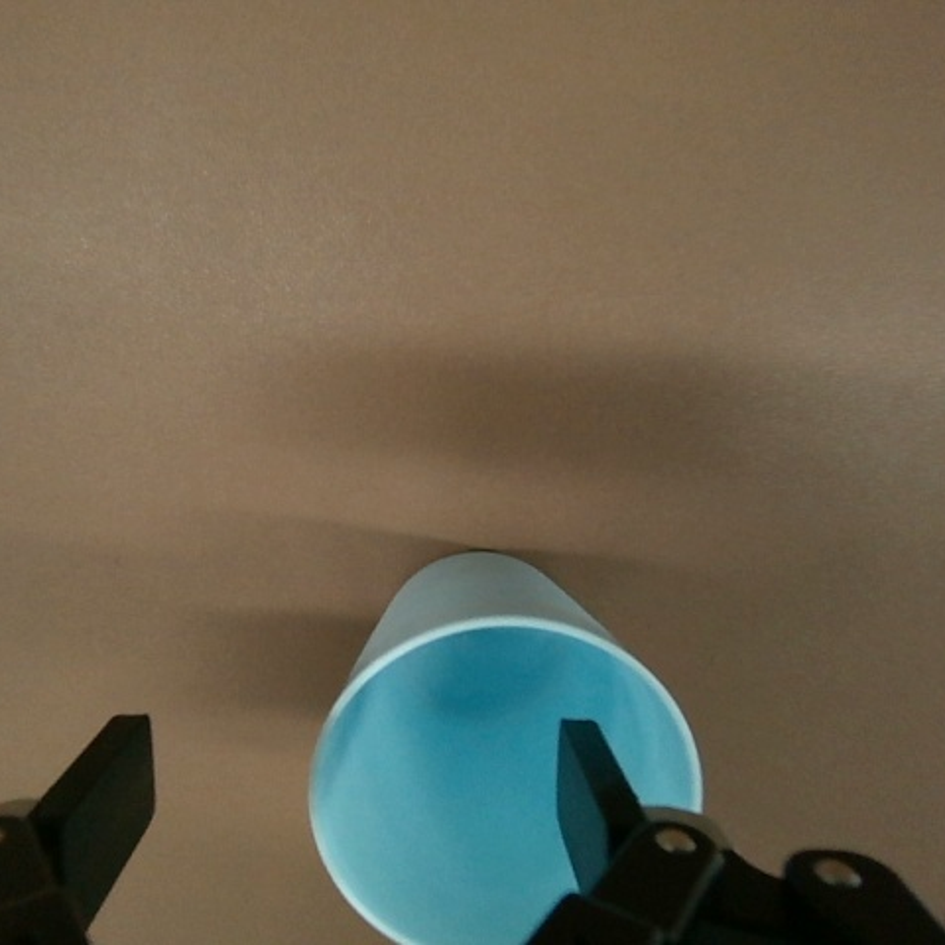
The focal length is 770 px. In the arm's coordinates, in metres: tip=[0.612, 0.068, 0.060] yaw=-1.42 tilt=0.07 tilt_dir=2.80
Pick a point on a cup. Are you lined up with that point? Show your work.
Cup: pixel (432, 796)
Where the gripper would land: (354, 769)
Error right in the image ~ 0.017 m
Error up in the image ~ -0.022 m
Image right, in the arm's axes = (cos(yaw), sin(yaw)) = (cos(-1.42), sin(-1.42)) = (0.150, -0.989)
Image up, in the arm's axes = (-sin(yaw), cos(yaw)) = (0.989, 0.150)
Move = error right * image right + error up * image up = 0.017 * (0.150, -0.989) + (-0.022) * (0.989, 0.150) = (-0.019, -0.020) m
Target = tip + move = (0.612, 0.068) + (-0.019, -0.020) = (0.593, 0.048) m
Distance to move = sqrt((-0.019)**2 + (-0.020)**2) = 0.028 m
Lined up (within 0.02 m)? 0.028 >= 0.02, so no
